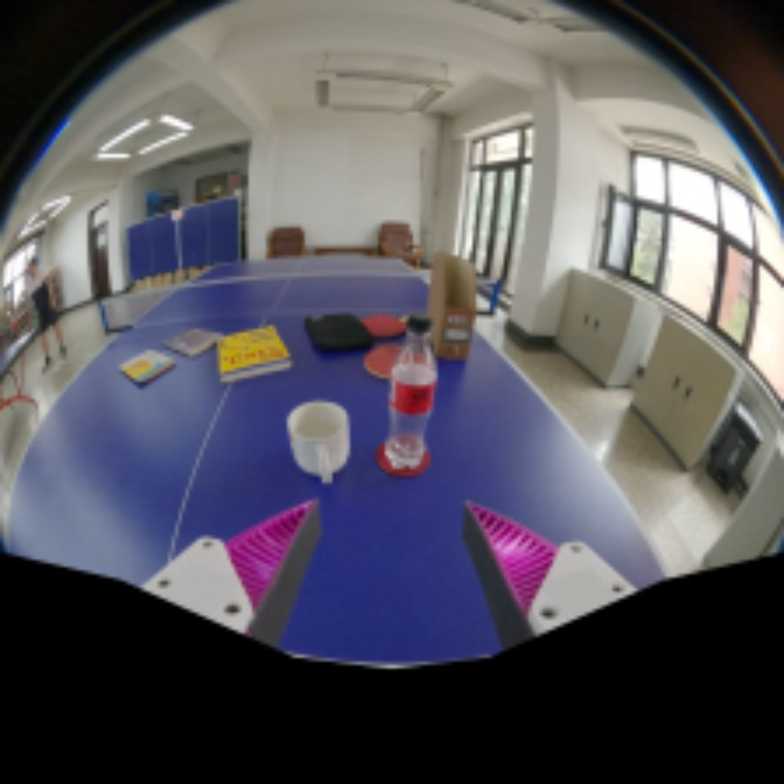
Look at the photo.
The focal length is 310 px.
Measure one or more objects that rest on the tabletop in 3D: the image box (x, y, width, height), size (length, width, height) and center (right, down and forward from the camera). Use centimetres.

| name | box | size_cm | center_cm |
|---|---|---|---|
| white mug | [287, 402, 63, 81] | [10.5, 9.2, 9.0] | [-11.2, 8.4, 45.4] |

